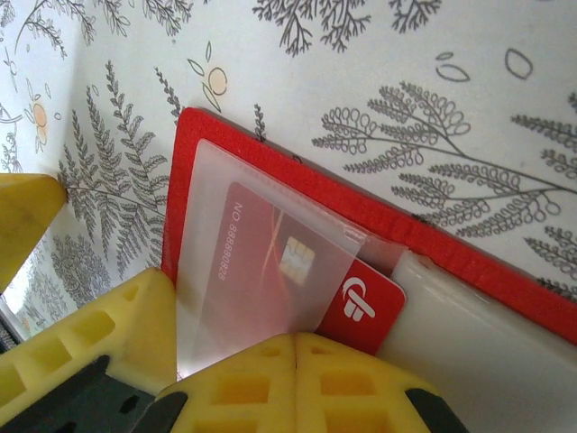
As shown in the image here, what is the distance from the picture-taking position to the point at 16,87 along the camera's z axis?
17.9 centimetres

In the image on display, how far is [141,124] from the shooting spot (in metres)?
0.124

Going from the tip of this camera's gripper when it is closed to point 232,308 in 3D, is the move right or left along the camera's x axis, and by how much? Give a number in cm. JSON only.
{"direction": "left", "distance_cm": 2.0}

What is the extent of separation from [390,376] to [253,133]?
6.7 centimetres

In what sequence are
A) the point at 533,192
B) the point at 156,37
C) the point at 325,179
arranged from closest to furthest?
1. the point at 533,192
2. the point at 325,179
3. the point at 156,37

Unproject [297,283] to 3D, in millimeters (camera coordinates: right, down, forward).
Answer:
(2, 18, 93)

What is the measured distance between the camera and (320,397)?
6.1 centimetres

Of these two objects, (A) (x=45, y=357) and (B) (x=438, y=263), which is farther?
(A) (x=45, y=357)

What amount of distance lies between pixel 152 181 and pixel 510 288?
0.115 metres

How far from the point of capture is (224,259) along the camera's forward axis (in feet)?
0.363

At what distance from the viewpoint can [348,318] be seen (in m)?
0.085

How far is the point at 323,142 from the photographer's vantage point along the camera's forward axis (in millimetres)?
84

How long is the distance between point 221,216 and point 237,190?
1.2cm

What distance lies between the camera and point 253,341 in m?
0.111

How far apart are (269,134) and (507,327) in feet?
0.225

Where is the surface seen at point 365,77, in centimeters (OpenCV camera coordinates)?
(1.6, -2.9, 7.4)

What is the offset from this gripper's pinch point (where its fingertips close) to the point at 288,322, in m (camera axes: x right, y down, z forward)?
(-0.002, -0.006, 0.006)

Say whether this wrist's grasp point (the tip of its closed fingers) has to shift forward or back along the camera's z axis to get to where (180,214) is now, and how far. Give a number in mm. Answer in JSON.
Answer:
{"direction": "forward", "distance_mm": 27}

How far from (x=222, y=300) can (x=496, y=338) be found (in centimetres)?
7.9

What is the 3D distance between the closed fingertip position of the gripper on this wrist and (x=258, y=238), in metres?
0.032

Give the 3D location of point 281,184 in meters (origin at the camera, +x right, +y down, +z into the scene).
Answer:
(-0.002, -0.008, 0.090)

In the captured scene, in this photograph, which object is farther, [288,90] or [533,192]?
[288,90]

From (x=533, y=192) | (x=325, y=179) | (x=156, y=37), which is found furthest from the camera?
(x=156, y=37)

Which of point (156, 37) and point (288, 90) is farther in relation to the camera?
point (156, 37)

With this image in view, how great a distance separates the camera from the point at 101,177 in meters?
0.150

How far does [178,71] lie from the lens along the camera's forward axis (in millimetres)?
107

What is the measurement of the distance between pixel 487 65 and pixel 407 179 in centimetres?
2.5
